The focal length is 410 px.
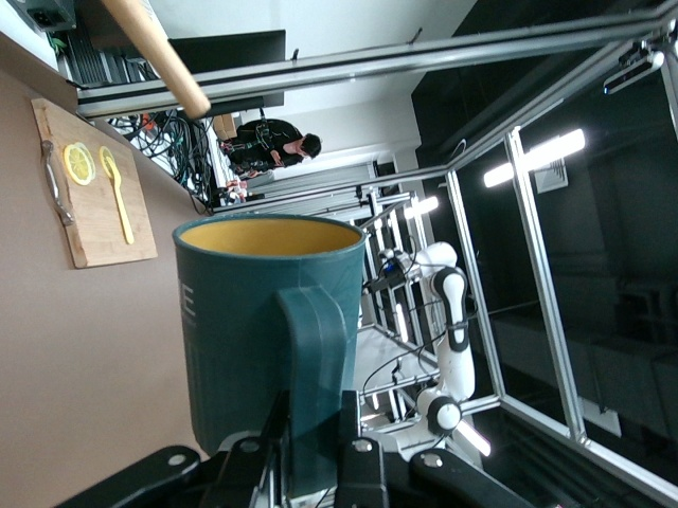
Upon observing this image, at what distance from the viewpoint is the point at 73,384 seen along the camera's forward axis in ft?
1.659

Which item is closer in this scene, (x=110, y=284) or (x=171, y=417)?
(x=110, y=284)

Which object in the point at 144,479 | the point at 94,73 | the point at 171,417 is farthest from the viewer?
the point at 171,417

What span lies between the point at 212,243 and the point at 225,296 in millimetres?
52

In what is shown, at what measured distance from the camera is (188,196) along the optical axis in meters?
1.438

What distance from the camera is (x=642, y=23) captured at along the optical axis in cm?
82.1

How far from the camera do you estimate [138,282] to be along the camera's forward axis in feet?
2.615

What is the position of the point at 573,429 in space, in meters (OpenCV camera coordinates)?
(0.888, 0.657, 1.563)

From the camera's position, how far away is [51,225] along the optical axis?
53.7cm

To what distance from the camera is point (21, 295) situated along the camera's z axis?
448 mm

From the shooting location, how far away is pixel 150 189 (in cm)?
100.8

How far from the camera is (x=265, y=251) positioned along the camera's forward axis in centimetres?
19.9

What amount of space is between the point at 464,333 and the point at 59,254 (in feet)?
3.584

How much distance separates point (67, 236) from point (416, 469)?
62.1cm

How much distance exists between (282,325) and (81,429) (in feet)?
1.666

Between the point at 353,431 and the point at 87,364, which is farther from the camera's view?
the point at 87,364

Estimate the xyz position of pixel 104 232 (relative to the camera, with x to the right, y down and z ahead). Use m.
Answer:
(-0.384, -0.042, 0.658)

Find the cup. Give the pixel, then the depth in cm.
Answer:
(255, 329), 13.7 cm
